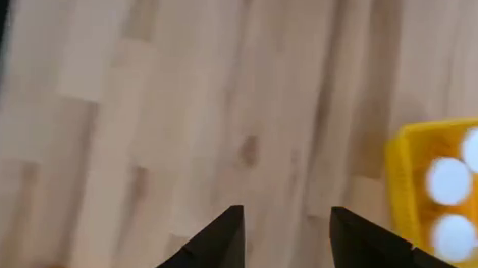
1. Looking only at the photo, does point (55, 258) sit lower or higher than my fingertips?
Lower.
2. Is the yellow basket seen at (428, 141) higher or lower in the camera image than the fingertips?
Higher.
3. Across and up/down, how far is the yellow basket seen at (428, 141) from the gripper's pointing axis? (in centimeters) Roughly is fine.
16 cm to the right; 4 cm down.
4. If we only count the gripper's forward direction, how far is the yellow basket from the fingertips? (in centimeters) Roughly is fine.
22 cm.
